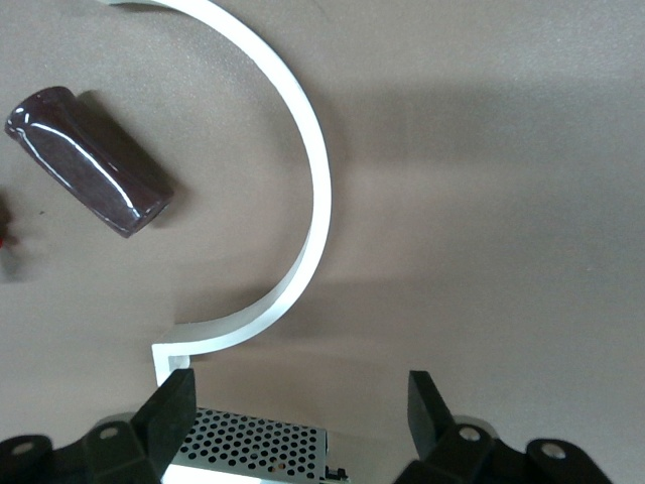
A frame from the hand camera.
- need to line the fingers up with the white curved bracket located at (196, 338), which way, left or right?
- Left, judging by the image.
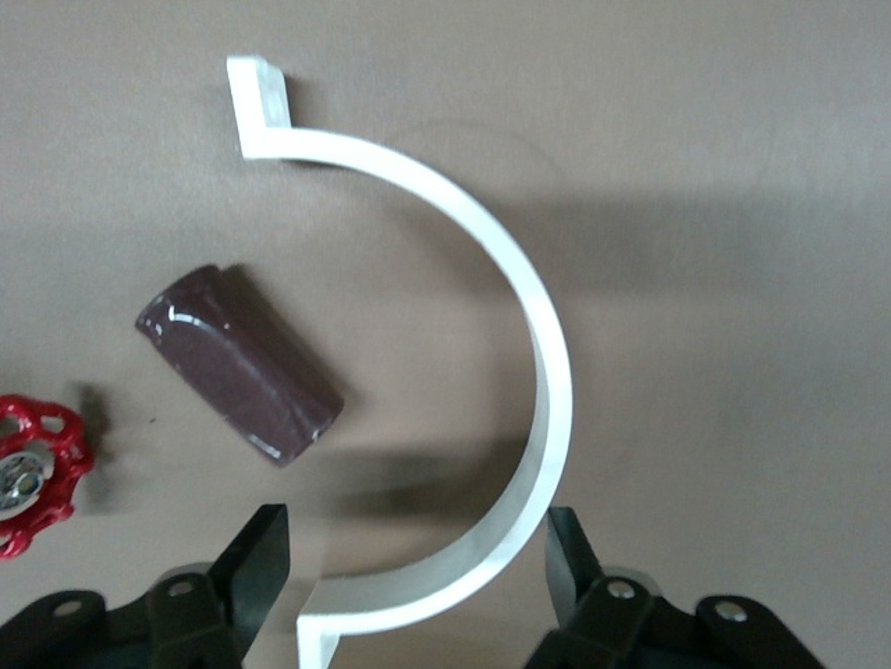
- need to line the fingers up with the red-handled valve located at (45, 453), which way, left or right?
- Left, judging by the image.
